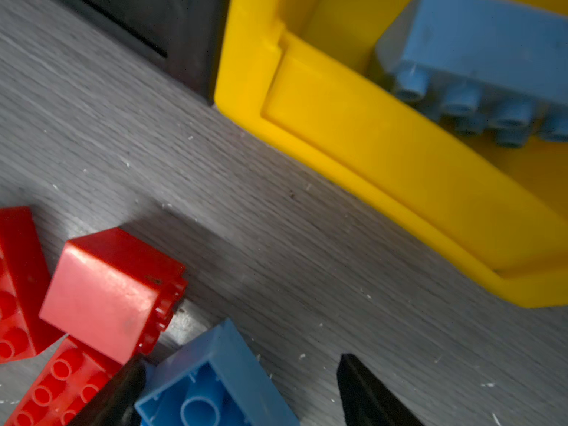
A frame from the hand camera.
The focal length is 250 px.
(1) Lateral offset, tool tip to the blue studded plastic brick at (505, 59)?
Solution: Right: 6.8 cm
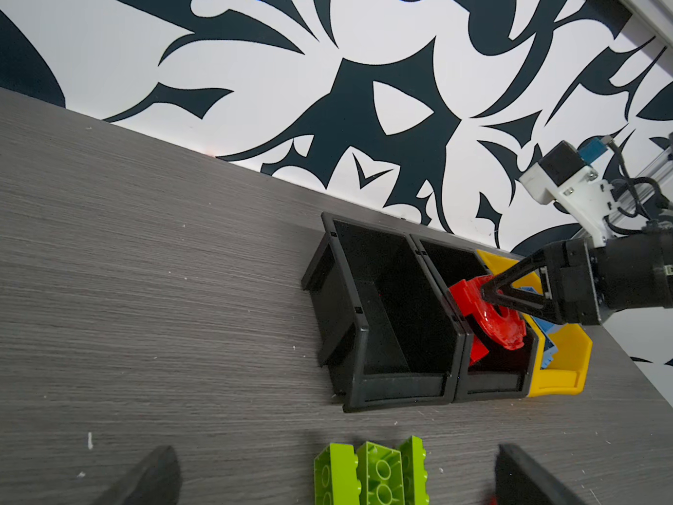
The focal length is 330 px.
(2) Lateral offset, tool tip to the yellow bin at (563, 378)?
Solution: Right: 28.5 cm
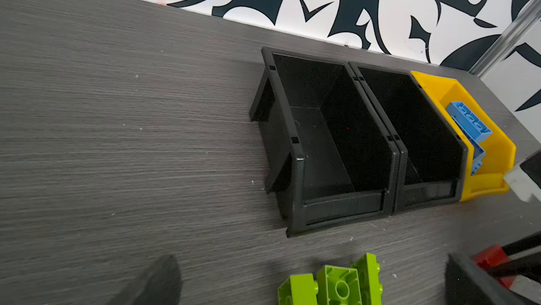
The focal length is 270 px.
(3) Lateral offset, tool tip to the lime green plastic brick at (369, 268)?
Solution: Right: 5.4 cm
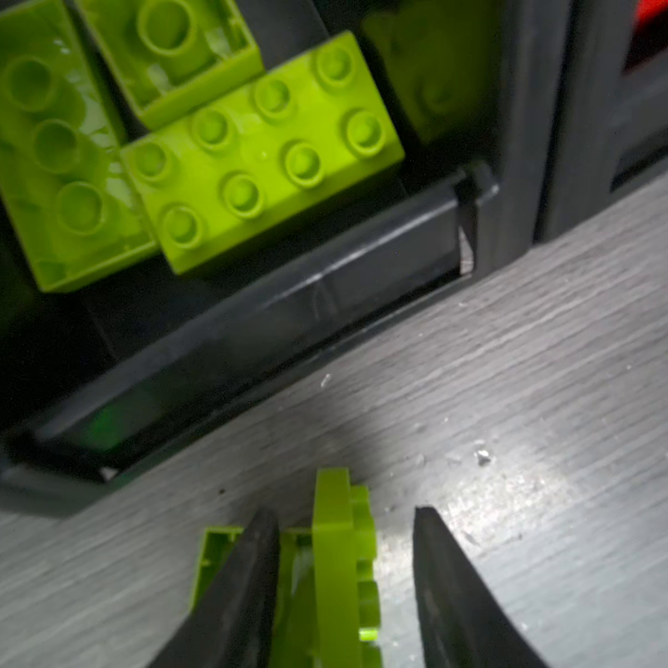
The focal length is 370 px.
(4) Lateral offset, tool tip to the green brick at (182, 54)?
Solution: Left: 3.7 cm
